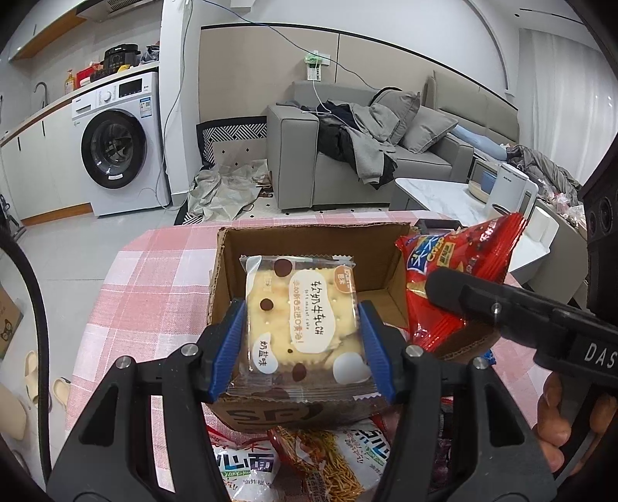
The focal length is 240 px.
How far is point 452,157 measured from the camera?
6.332 ft

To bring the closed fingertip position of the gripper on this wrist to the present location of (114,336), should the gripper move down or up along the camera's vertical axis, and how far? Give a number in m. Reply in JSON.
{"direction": "down", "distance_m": 0.121}

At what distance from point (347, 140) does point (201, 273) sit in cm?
124.5

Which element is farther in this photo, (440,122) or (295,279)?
(440,122)

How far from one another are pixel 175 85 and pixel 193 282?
1.613 m

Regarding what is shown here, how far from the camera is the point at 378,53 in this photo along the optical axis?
2.073 m

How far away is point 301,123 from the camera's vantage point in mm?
1222

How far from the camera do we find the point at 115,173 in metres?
1.449

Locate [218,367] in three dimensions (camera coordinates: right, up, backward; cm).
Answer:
(-2.8, -4.3, -7.0)

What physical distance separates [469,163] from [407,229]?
2369 millimetres

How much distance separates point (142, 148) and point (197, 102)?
0.954 metres

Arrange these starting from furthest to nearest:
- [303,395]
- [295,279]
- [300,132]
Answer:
[300,132]
[295,279]
[303,395]

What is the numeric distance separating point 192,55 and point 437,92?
285.6 cm

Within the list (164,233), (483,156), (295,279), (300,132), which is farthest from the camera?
(483,156)

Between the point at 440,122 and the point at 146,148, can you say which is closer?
the point at 146,148

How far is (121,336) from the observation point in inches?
11.09

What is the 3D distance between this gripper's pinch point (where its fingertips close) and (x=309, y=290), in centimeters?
1.9

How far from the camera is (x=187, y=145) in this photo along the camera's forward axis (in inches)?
66.62

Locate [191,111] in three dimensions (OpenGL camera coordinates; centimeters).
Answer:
(-99.0, 117.0, -175.2)

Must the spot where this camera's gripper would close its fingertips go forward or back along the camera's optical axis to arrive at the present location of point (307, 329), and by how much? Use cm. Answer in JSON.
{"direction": "back", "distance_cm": 2.5}

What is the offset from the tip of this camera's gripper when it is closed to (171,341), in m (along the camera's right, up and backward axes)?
(-0.194, -0.115, -0.166)

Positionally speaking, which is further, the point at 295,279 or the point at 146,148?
the point at 146,148

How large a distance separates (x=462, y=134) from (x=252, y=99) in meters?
2.398

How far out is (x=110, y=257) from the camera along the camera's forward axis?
52.55 inches

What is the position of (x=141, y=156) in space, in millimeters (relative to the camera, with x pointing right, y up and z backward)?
(-1203, 640, -1425)

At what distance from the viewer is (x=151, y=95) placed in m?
1.224

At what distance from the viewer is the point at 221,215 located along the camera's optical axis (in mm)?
1547
